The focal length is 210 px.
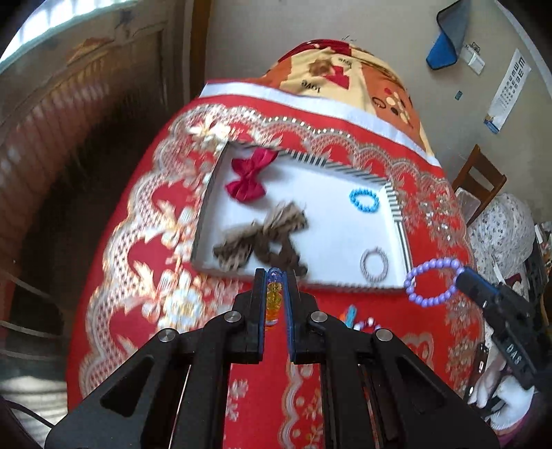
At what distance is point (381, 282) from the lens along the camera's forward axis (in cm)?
30.1

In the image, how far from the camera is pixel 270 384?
0.669 ft

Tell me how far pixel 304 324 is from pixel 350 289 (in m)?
0.21

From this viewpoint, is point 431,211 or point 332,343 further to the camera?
point 431,211

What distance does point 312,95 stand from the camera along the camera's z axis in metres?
0.44

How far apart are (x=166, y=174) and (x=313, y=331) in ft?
1.12

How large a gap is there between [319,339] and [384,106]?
65.3 centimetres

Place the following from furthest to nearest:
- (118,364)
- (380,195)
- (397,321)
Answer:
(380,195), (397,321), (118,364)

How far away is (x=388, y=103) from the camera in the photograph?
0.50 meters

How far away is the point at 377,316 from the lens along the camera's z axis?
273 mm

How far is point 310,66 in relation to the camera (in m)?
0.47

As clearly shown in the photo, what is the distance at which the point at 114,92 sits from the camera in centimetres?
28.8

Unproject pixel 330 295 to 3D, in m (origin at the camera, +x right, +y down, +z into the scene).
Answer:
(0.080, 0.096, 0.277)

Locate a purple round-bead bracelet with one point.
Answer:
(433,281)

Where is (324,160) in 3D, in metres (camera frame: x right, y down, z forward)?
(0.092, -0.120, 0.365)

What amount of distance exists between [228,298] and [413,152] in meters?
0.57

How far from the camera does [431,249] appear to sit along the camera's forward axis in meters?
0.37

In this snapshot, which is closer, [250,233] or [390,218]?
[250,233]
